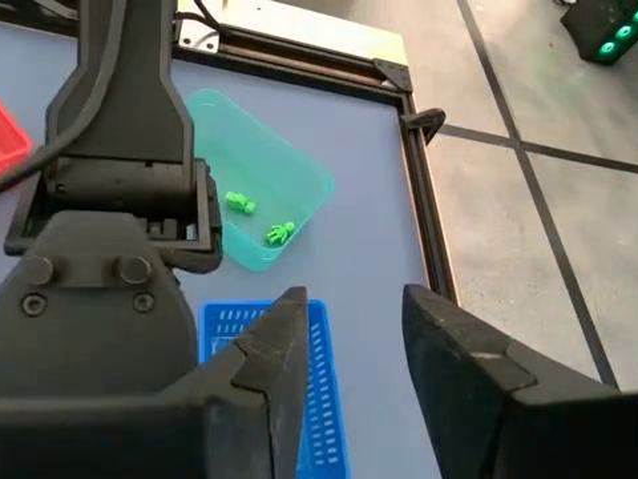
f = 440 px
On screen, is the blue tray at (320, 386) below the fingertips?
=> yes
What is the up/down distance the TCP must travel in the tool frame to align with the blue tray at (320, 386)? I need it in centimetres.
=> 20.2 centimetres down
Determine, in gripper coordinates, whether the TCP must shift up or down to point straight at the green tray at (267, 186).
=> down
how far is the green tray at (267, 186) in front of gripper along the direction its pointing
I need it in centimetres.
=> around 41.1 centimetres
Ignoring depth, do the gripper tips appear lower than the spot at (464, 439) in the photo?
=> no
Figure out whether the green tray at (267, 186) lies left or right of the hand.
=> left
